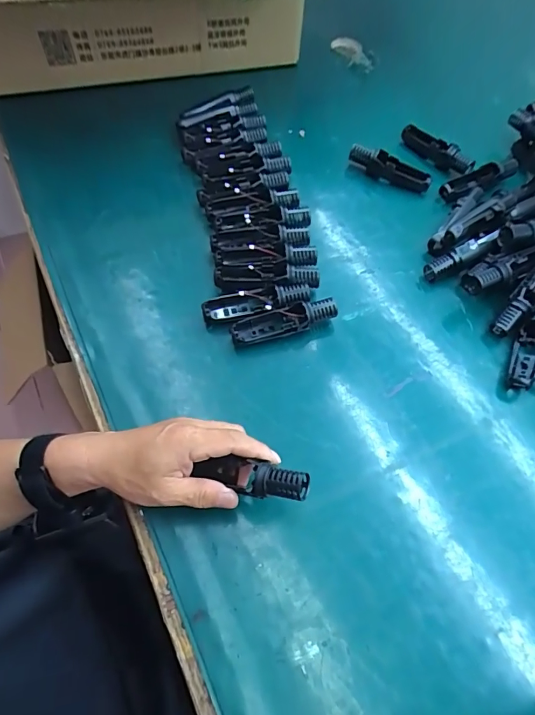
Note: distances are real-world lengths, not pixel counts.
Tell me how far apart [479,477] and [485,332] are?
0.629 feet

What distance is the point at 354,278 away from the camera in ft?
1.740

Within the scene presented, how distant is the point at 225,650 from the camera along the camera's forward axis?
30.4 cm

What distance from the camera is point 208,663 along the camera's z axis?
11.80 inches

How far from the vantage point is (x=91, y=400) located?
0.429 meters

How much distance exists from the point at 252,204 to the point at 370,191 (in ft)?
0.607

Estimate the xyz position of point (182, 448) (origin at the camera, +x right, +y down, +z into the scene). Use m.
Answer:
(-0.069, 0.075, 0.325)

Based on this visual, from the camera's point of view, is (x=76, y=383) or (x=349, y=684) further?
(x=76, y=383)

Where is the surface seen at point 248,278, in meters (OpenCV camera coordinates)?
(-0.022, -0.088, 0.499)

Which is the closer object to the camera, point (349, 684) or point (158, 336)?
point (349, 684)

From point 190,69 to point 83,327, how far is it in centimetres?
53.2

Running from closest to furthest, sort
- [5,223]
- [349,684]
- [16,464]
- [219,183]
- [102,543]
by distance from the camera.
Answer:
1. [349,684]
2. [16,464]
3. [102,543]
4. [219,183]
5. [5,223]

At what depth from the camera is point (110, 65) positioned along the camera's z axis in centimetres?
72.5

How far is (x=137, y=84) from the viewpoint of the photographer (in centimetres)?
72.7

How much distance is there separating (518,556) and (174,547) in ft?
1.031

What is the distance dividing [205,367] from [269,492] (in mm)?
178

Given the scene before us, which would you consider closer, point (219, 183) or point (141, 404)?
point (141, 404)

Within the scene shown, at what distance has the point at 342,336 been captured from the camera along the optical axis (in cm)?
48.6

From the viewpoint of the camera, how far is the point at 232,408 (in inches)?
16.74

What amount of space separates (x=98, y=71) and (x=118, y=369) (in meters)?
0.543

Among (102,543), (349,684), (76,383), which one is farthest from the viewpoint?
(76,383)

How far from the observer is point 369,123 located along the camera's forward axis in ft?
3.567

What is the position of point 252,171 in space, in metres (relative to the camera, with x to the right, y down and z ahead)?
(-0.019, -0.240, 0.587)
